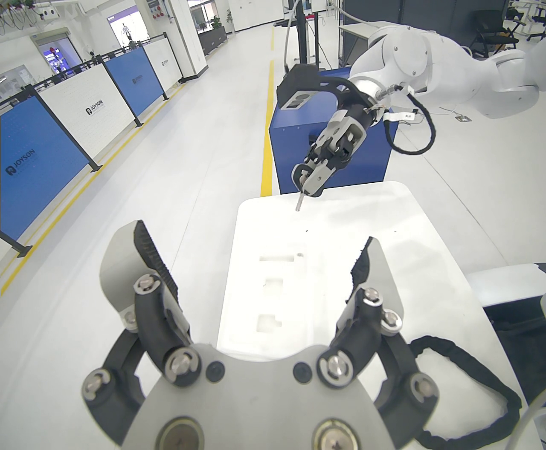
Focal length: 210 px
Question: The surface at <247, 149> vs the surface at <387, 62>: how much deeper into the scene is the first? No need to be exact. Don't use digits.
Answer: Two hundred four centimetres

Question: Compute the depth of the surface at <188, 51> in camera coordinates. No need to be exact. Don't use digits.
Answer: Four hundred sixty-four centimetres

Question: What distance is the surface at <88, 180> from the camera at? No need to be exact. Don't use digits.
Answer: Two hundred seventy-three centimetres

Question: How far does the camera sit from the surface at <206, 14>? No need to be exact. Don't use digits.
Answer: Five hundred thirty-eight centimetres

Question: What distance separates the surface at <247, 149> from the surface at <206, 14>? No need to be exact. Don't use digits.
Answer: Six hundred nineteen centimetres

